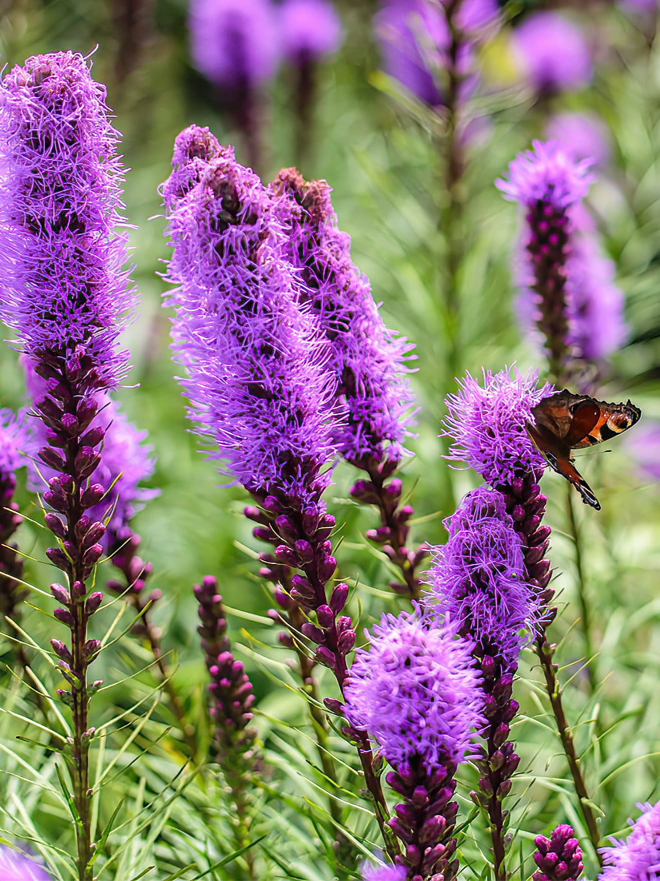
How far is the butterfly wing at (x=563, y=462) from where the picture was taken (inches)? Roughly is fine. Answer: 14
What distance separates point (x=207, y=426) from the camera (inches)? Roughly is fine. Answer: 15
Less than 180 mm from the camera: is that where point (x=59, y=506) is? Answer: No
